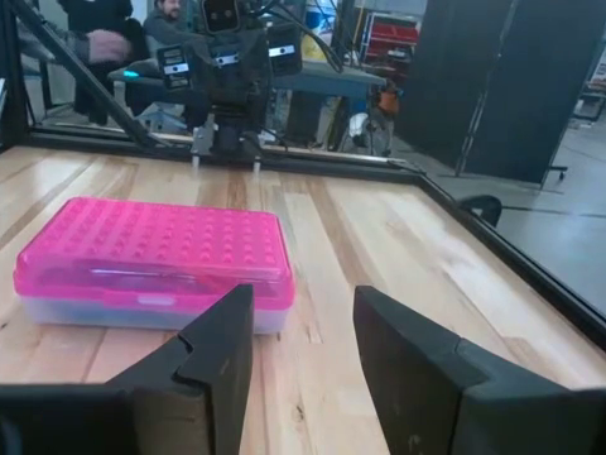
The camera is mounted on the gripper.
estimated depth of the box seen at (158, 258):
31 centimetres
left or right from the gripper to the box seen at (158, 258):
left
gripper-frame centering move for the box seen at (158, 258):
left 9 centimetres, down 7 centimetres
